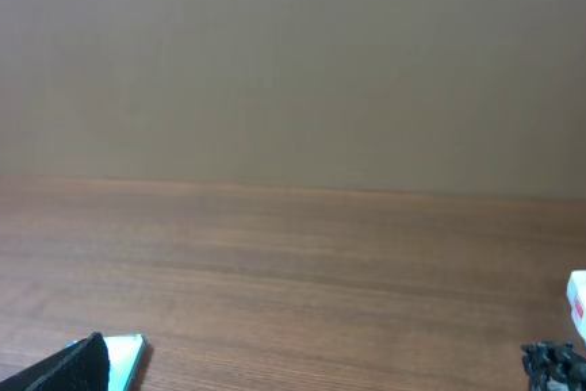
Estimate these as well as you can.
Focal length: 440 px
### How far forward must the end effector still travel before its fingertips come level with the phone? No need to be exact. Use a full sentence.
Along the tool axis, the phone sits beyond the tool tip by 8 inches.

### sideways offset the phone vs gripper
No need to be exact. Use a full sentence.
Measured left/right from the fingertips, the phone sits 6 inches to the left.

